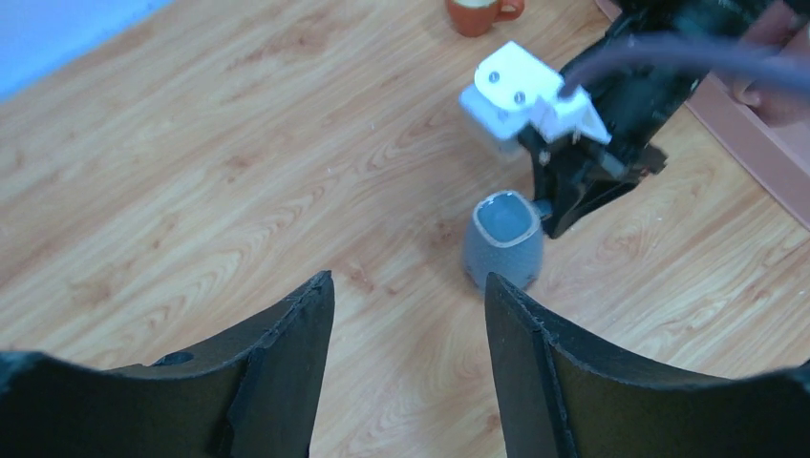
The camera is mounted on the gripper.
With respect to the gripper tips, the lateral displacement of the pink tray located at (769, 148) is 31.9 centimeters to the right.
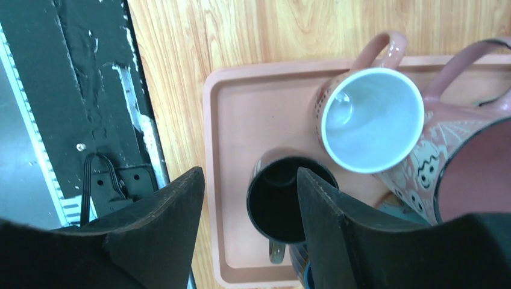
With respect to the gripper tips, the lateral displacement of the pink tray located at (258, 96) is 1.1 centimeters to the right.
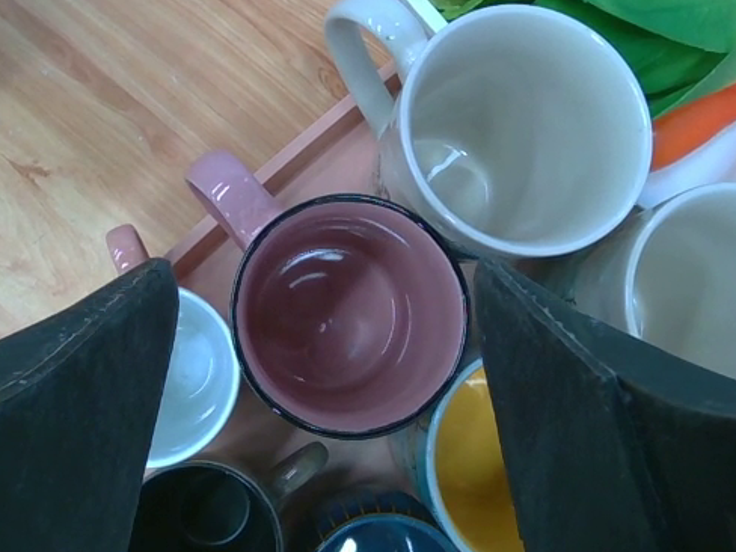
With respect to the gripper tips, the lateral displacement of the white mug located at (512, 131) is 9.4 centimeters to the right.
